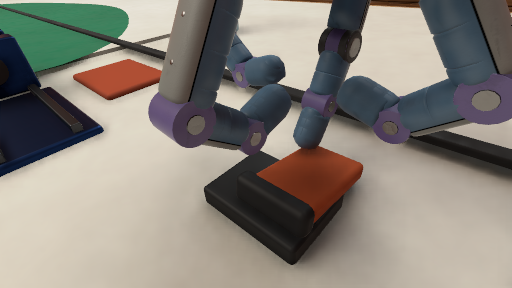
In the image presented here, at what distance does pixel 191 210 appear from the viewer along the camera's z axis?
190 mm

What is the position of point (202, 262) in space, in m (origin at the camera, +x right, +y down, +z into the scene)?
(-0.032, 0.070, 0.157)

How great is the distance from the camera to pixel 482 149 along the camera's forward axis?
204 millimetres

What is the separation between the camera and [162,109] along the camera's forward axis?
0.356ft

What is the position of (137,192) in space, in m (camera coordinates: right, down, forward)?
(-0.093, 0.038, 0.208)

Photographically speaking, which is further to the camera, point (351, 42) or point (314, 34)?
point (314, 34)

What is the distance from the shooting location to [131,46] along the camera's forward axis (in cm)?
52.9

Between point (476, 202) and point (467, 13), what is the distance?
14.3cm

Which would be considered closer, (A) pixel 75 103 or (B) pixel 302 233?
(B) pixel 302 233

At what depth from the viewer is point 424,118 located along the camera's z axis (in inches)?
4.82

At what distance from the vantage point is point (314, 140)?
0.193 meters

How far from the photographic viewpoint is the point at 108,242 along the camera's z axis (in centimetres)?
17.2

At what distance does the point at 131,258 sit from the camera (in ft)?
0.530

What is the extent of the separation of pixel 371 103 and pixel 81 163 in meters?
0.247

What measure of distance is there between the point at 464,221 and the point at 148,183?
0.740ft

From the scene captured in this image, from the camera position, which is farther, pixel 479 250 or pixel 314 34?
pixel 314 34

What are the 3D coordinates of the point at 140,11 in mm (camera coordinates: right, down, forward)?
(-416, -477, 956)

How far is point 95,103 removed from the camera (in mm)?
349

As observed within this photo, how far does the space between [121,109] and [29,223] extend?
0.173 meters

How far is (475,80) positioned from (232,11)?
0.096 metres

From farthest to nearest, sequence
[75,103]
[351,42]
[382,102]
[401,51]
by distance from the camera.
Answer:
1. [401,51]
2. [75,103]
3. [351,42]
4. [382,102]

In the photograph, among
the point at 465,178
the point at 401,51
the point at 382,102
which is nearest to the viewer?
the point at 382,102

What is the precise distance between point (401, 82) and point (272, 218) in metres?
0.288
